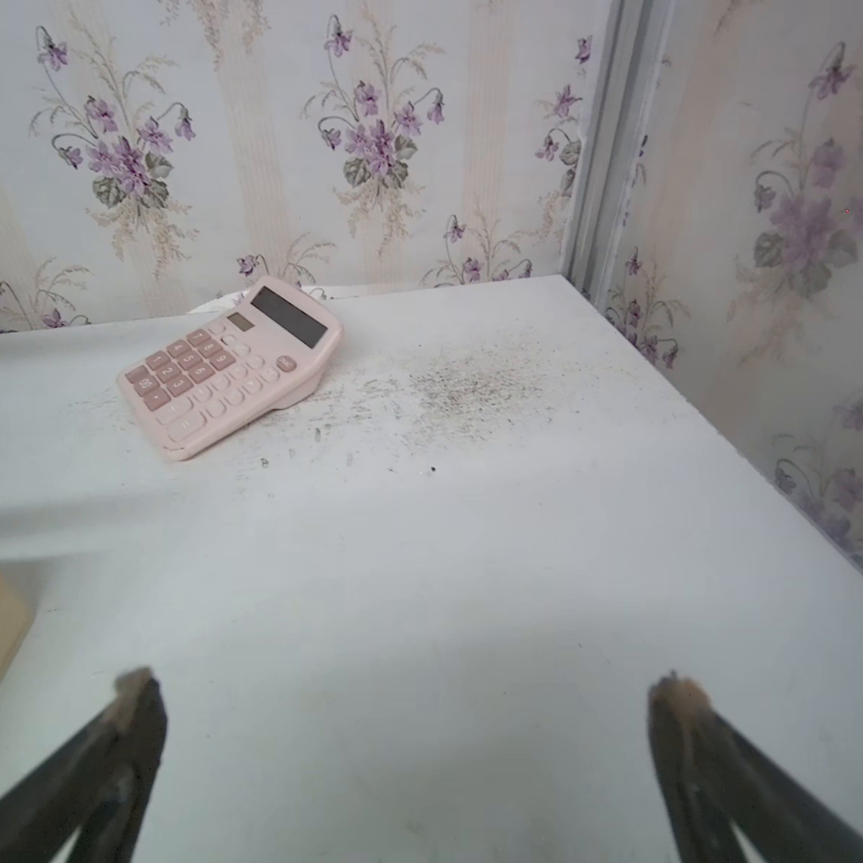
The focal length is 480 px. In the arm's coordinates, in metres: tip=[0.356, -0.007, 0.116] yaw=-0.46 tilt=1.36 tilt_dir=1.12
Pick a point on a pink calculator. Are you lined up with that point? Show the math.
Pink calculator: pixel (246, 364)
Spot straight below the gripper: (409, 860)
Error right in the image ≈ -0.114 m
Error up in the image ≈ 0.256 m
Image right, in the arm's axes = (cos(yaw), sin(yaw)) = (cos(-0.46), sin(-0.46)) = (0.896, -0.444)
Image up, in the arm's axes = (-sin(yaw), cos(yaw)) = (0.444, 0.896)
Move = error right × image right + error up × image up = -0.114 × (0.896, -0.444) + 0.256 × (0.444, 0.896) = (0.012, 0.280) m
New position = tip + move = (0.356, -0.007) + (0.012, 0.280) = (0.368, 0.273) m
Length of the move = √(0.012² + 0.280²) = 0.280 m
Lined up (within 0.02 m)? 0.280 ≥ 0.02, so no
